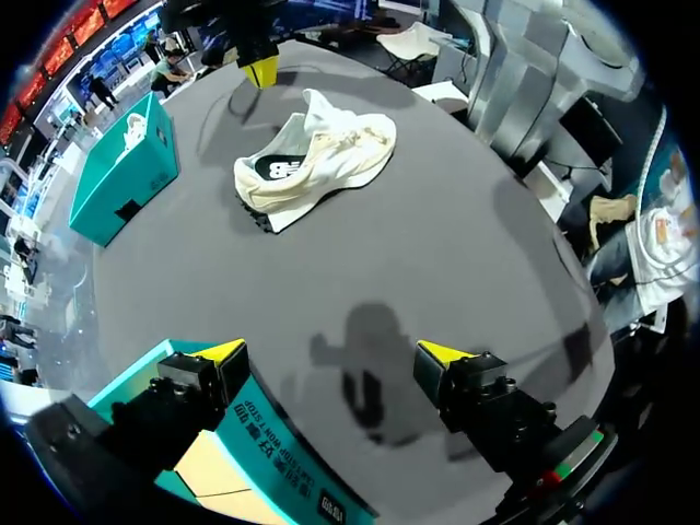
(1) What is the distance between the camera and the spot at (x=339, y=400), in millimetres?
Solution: 263 mm
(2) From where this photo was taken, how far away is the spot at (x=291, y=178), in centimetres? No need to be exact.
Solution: 27 cm
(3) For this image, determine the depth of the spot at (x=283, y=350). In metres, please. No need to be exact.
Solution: 0.29 m
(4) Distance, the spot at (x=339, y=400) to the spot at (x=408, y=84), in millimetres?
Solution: 2343 mm
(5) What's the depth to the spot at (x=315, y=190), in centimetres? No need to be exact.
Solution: 33 cm
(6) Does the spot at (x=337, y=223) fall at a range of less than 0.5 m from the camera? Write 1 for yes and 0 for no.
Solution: 1
